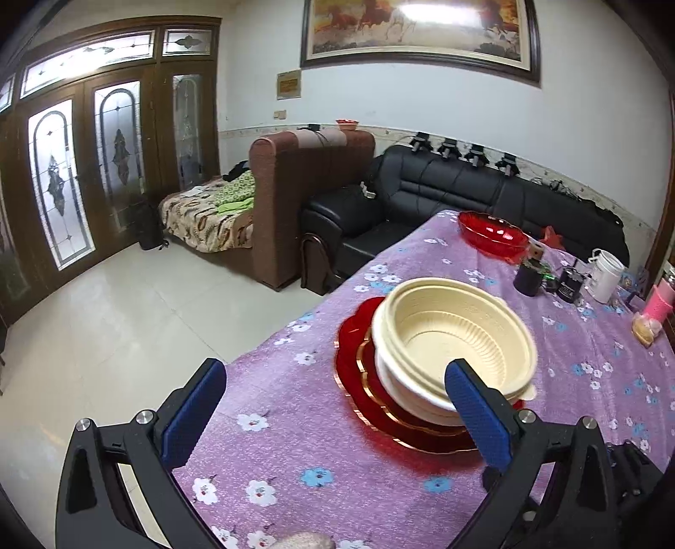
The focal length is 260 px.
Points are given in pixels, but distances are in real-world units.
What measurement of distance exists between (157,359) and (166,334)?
18.5cm

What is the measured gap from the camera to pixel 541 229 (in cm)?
112.3

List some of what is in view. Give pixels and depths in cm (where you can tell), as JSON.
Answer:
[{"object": "red glass bowl", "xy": [492, 232]}, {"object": "white bowl", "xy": [404, 379], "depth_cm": 15.6}, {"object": "purple flowered tablecloth", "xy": [296, 443], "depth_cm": 19.0}, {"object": "cream plastic bowl", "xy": [455, 338], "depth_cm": 24.1}]

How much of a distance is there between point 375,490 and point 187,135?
324.0cm

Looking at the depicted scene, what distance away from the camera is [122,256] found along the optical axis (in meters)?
1.918

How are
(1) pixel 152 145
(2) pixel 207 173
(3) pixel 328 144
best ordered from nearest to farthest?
(3) pixel 328 144
(1) pixel 152 145
(2) pixel 207 173

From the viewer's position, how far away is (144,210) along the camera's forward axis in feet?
6.534

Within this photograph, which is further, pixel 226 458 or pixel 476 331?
pixel 476 331

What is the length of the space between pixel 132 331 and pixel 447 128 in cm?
241.3

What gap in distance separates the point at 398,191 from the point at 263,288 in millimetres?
1052

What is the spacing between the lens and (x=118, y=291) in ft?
4.958

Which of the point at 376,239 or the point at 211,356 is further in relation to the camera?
the point at 376,239

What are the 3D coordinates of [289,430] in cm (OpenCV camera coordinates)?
(-4.1, 12.8, 19.9)

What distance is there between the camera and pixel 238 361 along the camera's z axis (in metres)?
0.261

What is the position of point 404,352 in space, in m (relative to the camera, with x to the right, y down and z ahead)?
(0.046, 0.046, 0.164)

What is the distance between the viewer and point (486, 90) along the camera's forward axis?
110.4 centimetres

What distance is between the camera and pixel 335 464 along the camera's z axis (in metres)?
0.175

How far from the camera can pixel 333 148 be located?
4.414 ft
